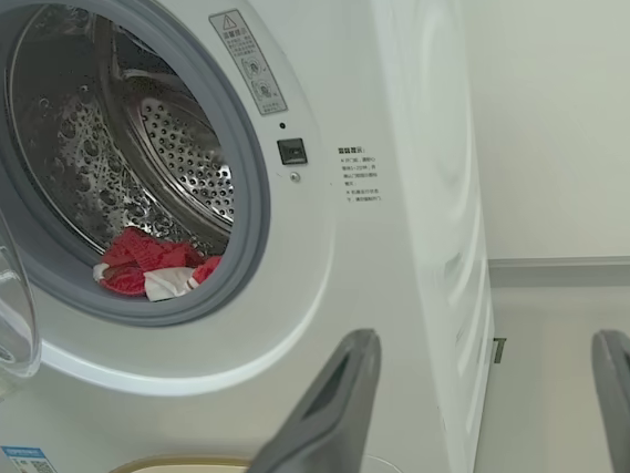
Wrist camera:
Is point 13,33 nearer the camera than point 381,223, or is it the reverse?
Answer:
Point 381,223.
Work out how far point 63,62 is from the camera's viewpoint.
Answer:
71.3cm.
Check which of point 374,206 and point 621,300 is farther from the camera.
Answer:
Point 621,300.
What's the camera depth reading for point 96,253?
Answer:
67.7cm.
Point 47,397: more than 30cm from the lens or not?
Answer:
Yes.
Using depth, how far is point 621,300 from point 381,223?
Answer:
73.6cm.
